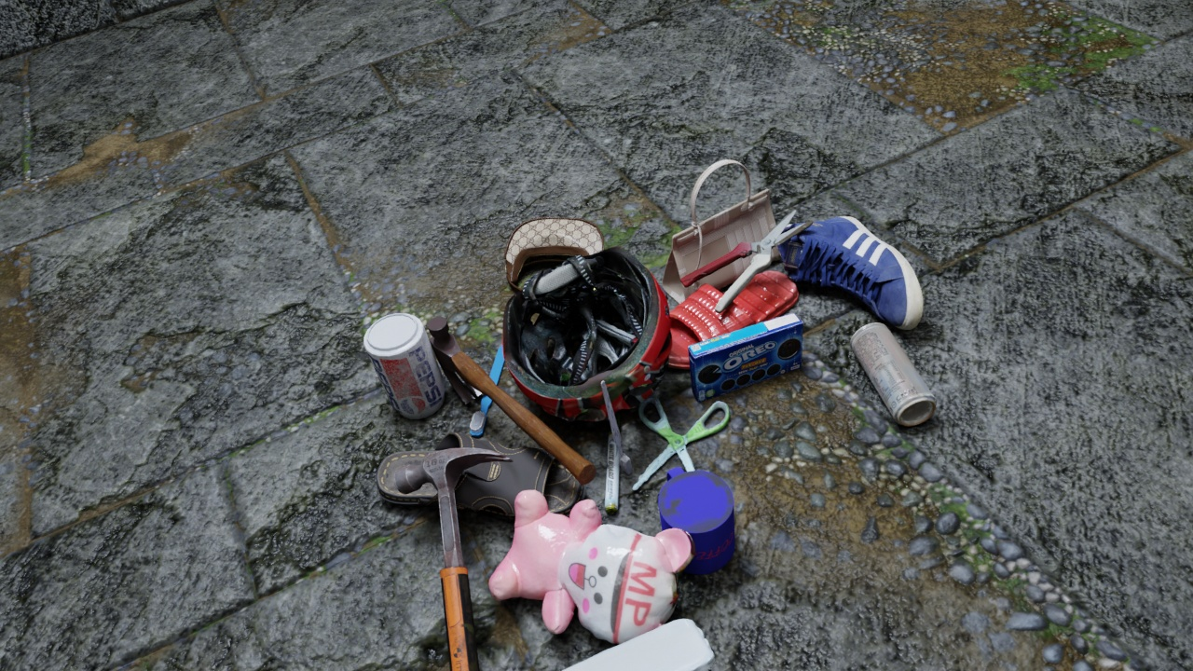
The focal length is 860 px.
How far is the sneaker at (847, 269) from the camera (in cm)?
117.0
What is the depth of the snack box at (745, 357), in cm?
109.7
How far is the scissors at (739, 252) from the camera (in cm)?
116.9
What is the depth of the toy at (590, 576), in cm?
90.4
